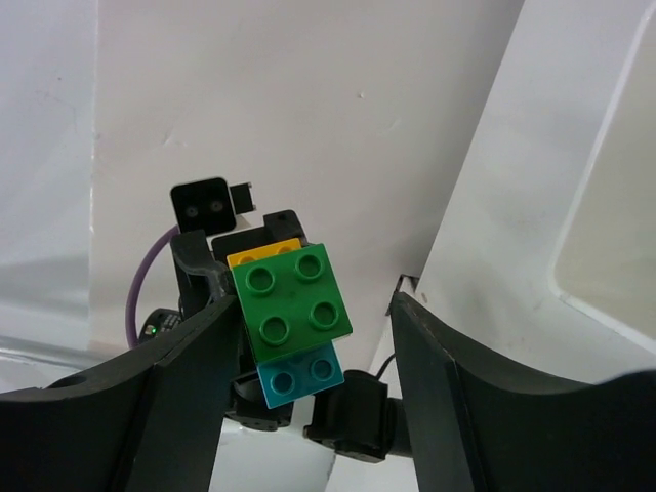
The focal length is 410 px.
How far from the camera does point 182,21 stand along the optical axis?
0.561 m

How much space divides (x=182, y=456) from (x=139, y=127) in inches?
24.87

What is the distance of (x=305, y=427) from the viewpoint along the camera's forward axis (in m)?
0.429

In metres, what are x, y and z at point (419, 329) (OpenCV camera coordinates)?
(0.023, 0.021, 0.104)

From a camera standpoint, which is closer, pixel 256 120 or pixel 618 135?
pixel 618 135

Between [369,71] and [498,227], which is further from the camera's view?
[369,71]

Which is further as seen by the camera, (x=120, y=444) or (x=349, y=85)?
(x=349, y=85)

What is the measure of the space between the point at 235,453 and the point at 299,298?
962 mm

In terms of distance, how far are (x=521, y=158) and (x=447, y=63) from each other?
0.245m

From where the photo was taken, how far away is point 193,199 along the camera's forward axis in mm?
294

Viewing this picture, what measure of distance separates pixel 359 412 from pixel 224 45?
519 mm

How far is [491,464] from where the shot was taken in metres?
0.063

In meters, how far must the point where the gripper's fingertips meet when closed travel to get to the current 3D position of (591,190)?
0.142

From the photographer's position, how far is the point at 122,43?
1.872ft

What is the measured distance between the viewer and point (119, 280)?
2.378ft

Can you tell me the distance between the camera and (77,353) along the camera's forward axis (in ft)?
2.770

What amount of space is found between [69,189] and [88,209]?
4.7cm

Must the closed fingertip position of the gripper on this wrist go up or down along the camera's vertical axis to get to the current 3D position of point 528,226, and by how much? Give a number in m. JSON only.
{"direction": "up", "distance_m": 0.041}

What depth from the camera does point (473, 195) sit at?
52.6 centimetres

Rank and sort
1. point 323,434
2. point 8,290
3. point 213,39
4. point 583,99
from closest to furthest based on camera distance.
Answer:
point 583,99, point 323,434, point 213,39, point 8,290

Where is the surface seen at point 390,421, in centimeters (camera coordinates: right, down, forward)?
(6.5, 18.7, 43.7)

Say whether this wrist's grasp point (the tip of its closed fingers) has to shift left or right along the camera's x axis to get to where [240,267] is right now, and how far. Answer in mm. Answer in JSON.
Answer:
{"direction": "left", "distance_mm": 25}

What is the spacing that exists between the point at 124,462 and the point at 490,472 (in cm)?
6.0

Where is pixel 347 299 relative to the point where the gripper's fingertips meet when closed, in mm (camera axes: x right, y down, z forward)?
(39, 76, 611)

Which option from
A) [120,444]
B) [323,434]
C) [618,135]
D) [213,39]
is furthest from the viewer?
[213,39]

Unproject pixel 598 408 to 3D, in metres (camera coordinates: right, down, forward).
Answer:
(0.027, 0.016, 0.040)

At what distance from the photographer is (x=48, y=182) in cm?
71.3
